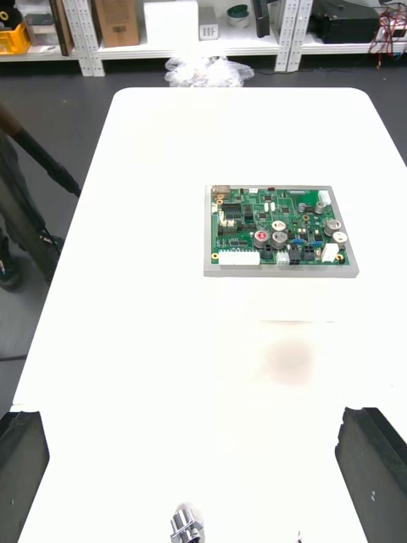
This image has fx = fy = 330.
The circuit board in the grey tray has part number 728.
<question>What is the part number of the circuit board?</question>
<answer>728</answer>
<question>Which is nearest the camera out of point (312, 427) and the spot at (186, 522)?</question>
<answer>the spot at (186, 522)</answer>
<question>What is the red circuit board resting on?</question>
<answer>The circuit board is green; it's on a grey tray.</answer>
<question>How far off is point (383, 242) from whoever took this picture?</question>
<answer>about 25.4 in</answer>
<question>How far are point (41, 176) and the spot at (186, 522) from each other?</question>
<answer>about 71.1 in</answer>
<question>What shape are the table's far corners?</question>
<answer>Rounded</answer>
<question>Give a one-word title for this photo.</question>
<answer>Workbench</answer>
